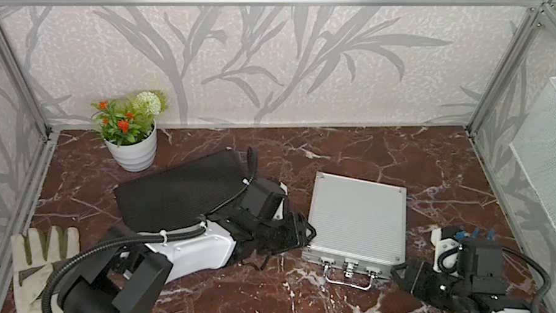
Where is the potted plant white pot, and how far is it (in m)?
(127, 124), 1.029 m
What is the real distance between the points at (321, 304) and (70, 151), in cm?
73.5
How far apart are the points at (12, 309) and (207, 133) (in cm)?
61.4
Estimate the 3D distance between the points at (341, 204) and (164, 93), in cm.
53.5
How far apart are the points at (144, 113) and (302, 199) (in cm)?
42.8
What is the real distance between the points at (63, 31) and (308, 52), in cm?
57.5
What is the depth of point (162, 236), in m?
0.567
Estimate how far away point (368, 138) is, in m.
1.217
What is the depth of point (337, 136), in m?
1.213
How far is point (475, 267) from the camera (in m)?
0.702
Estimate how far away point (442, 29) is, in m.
1.052
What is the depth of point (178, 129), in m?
1.243
